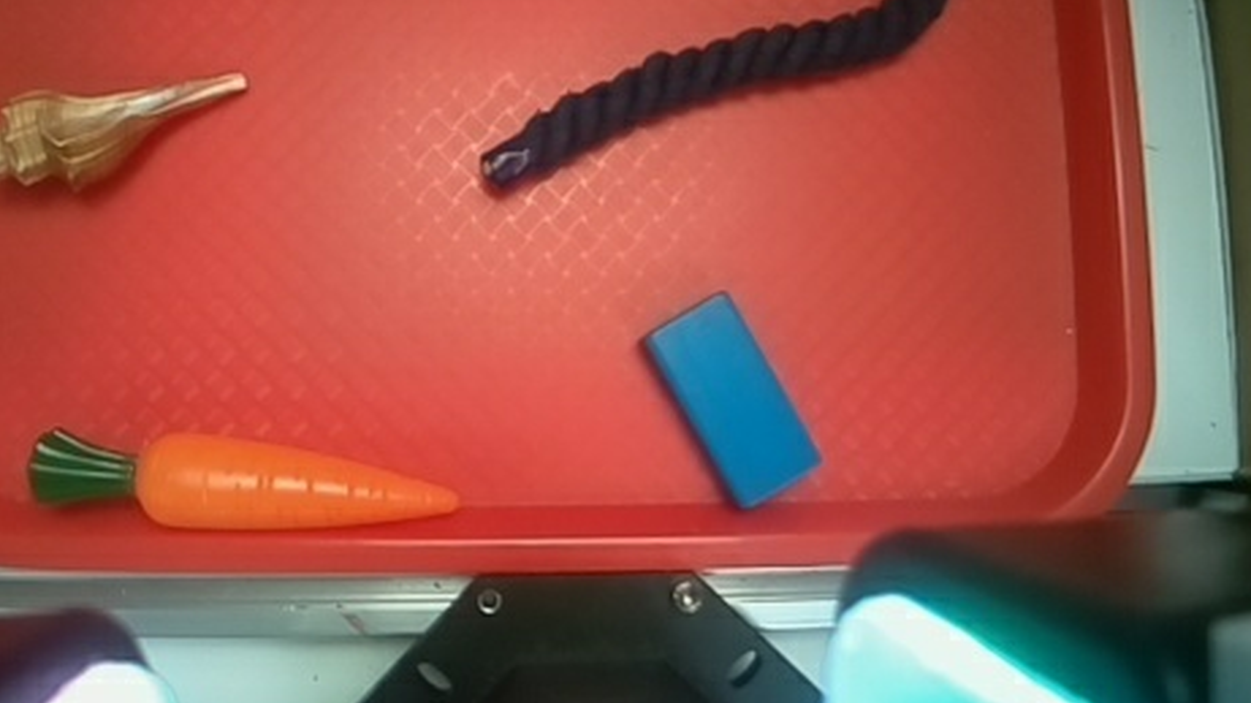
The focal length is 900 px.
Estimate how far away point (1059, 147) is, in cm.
29.2
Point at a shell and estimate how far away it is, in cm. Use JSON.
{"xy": [50, 134], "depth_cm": 25.7}
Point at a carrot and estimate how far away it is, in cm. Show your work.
Pixel: (218, 484)
Edge pixels: (30, 475), (445, 491)
Apparent span = √((445 − 30)² + (491 − 475)²) = 415 px
Real span ≈ 12.2 cm
Depth = focal length × real span / apparent span = 900 × 12.2 / 415 = 26.5 cm
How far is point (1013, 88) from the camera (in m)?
0.29
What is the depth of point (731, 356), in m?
0.28
